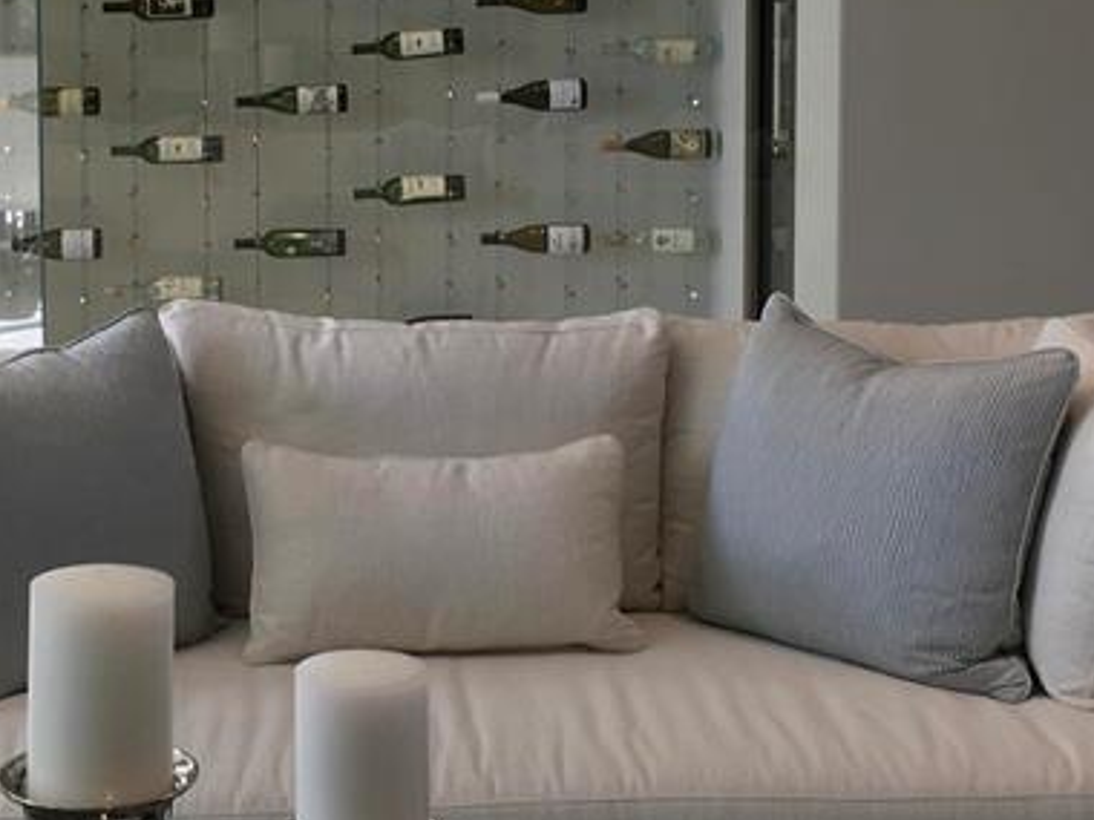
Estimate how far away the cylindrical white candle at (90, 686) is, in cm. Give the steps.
Edges: (100, 564), (100, 810)
Real size ≈ 17.7 cm
Apparent size = 810 - 564 = 246 px
Focal length ≈ 2470 px
Distance = focal length * real size / apparent size = 2470 * 17.7 / 246 = 177.7 cm
